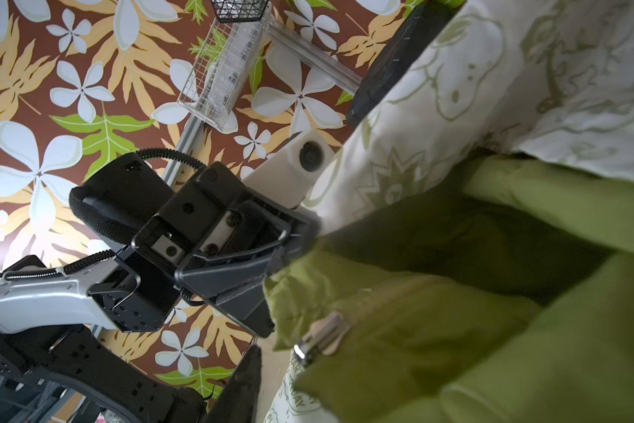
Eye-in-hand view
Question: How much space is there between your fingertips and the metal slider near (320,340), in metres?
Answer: 0.021 metres, roughly.

